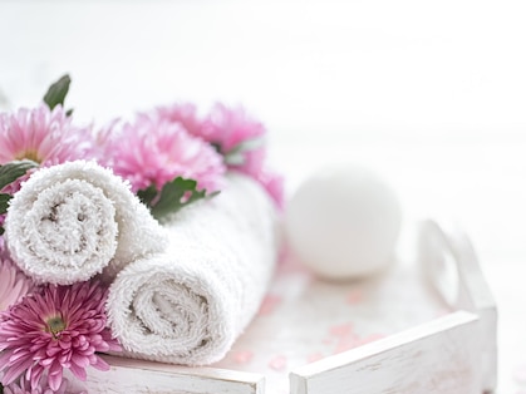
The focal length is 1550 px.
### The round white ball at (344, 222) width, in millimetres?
About 75 mm

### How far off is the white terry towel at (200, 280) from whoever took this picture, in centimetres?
About 81.7 cm

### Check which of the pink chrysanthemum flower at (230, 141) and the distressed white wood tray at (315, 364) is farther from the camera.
The pink chrysanthemum flower

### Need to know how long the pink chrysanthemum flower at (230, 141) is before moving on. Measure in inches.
About 3.3 in

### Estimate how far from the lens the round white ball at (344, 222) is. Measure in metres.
About 1.016 m

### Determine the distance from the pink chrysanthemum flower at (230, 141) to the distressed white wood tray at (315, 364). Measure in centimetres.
About 23.8 cm

